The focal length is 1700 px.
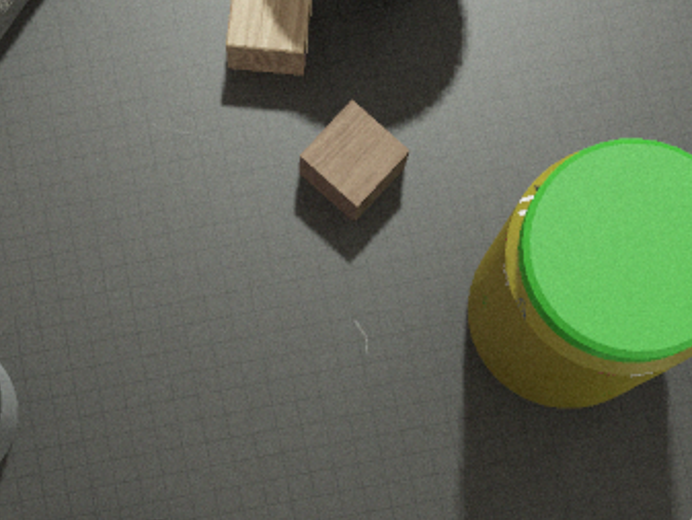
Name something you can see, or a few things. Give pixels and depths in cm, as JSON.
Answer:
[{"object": "jar", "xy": [608, 274], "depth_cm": 52.9}]

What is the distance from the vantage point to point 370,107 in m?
0.681

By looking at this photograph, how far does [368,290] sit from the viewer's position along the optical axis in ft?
2.191

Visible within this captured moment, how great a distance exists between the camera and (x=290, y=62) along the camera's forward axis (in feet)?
2.185

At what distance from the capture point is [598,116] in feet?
2.243

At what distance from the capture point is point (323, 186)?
0.659 meters
